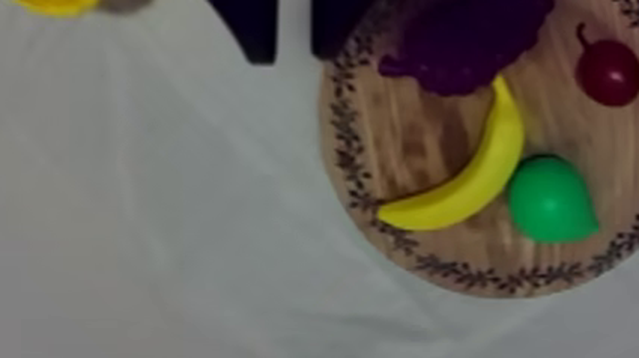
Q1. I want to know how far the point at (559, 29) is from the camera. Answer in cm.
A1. 39.3

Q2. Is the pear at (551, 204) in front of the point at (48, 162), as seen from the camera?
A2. yes

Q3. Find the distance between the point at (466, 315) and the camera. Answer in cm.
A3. 51.5

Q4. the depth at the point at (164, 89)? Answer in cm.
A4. 47.8

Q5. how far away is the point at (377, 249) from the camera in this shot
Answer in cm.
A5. 49.2

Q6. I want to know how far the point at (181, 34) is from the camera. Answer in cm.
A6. 45.5

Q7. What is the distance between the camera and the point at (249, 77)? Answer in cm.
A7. 45.9

